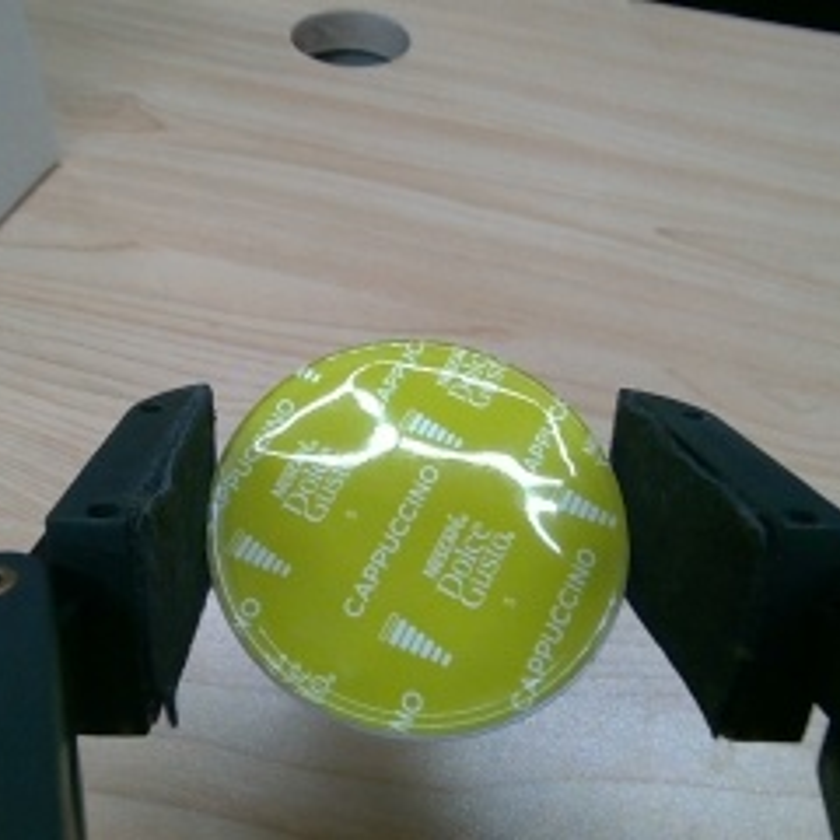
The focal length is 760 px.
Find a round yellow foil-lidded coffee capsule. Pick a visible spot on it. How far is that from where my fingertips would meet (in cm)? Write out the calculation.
Where the fingertips would meet: at (408, 463), depth ≈ 11.2 cm
Round yellow foil-lidded coffee capsule: at (418, 533), depth ≈ 9.2 cm
Ahead = object depth − fingertip depth = 9.2 − 11.2 = -2.0 cm
Right of the fingertips ≈ 0.0 cm
Down from the fingertips ≈ 0.7 cm
Straight-line distance = √(ahead² + right² + down²) = √((-2.0)² + 0.0² + 0.7²) = 2.1 cm
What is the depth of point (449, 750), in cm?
14.6
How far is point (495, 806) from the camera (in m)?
0.141
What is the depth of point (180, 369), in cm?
20.1
